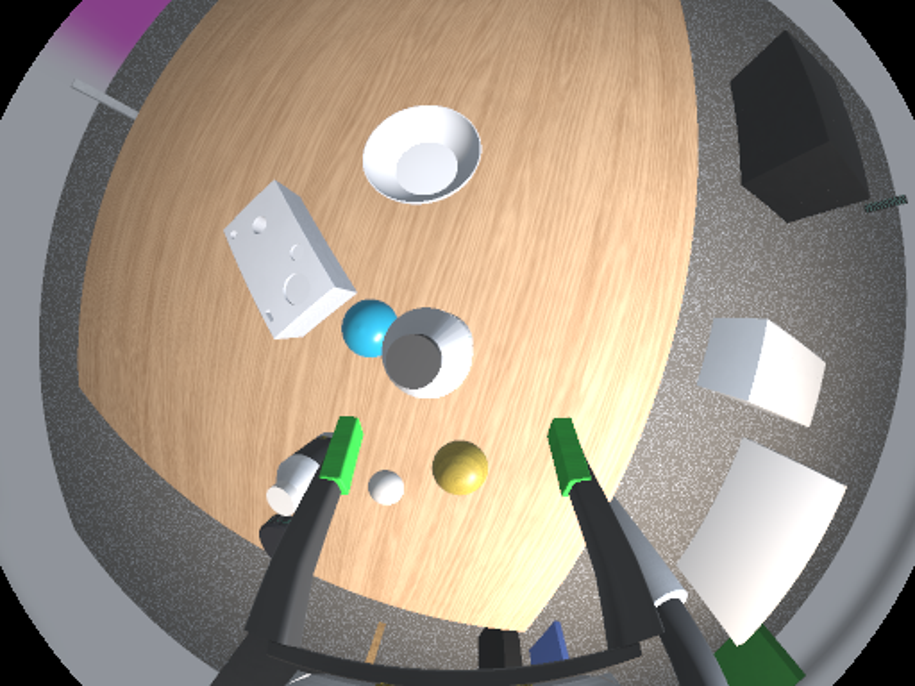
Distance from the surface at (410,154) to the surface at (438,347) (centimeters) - 24.8 centimeters
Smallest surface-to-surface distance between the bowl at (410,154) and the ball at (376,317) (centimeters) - 9.5 centimeters
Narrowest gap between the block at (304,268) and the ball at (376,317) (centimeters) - 1.7 centimeters
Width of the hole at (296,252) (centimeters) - 1.6 centimeters
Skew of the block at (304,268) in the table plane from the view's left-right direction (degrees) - 56 degrees
